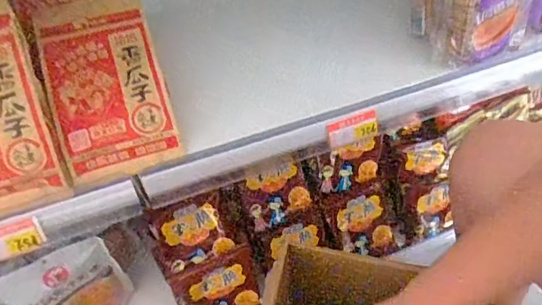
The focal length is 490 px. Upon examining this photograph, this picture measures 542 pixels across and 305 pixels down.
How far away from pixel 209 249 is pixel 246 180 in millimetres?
136

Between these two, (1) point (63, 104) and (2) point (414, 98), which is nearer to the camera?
(1) point (63, 104)

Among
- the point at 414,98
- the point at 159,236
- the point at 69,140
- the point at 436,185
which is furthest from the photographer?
the point at 436,185

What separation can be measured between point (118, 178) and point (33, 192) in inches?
3.51

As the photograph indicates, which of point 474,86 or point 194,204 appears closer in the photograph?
point 474,86

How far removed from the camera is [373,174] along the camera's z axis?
93.0 centimetres

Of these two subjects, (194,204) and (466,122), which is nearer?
(194,204)

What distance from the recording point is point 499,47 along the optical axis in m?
0.677

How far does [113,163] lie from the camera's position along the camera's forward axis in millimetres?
596

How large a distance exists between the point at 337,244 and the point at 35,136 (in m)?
0.570

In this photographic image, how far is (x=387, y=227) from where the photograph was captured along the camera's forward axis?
948 millimetres

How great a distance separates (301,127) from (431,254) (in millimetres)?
498

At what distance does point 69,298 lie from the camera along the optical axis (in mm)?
810

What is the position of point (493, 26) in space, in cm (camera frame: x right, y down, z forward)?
(30.4, -17.2, 64.5)

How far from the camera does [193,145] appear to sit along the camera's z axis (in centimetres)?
86.1

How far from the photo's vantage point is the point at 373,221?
93.9cm

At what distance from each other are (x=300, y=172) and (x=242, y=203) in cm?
12.0

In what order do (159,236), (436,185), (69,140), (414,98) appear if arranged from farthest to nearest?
(436,185) → (159,236) → (414,98) → (69,140)

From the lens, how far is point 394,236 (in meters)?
0.953

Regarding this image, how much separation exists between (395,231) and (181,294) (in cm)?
41.8

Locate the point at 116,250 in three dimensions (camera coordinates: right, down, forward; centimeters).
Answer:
(-25.0, 16.1, 83.0)

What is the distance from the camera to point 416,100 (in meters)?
0.672

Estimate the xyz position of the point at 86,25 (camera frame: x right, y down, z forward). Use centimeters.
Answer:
(-22.7, -15.7, 63.4)
